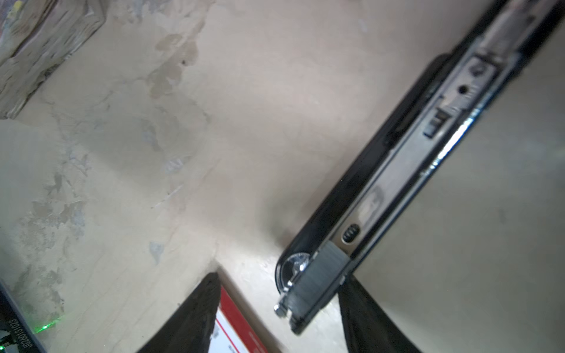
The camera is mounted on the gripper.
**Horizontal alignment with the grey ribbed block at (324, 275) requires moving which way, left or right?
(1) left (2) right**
2

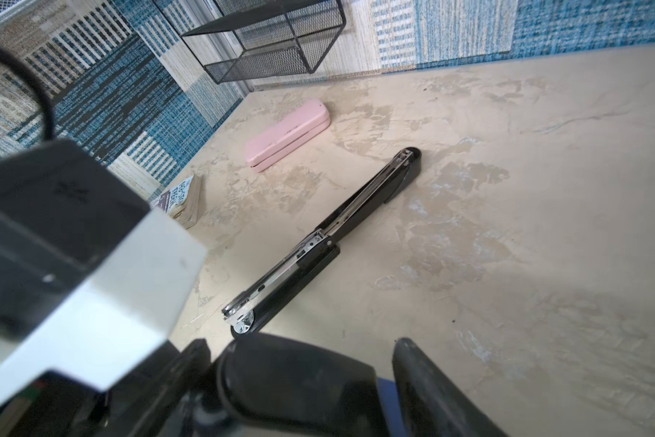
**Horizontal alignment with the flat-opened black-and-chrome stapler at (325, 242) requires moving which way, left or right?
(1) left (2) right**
2

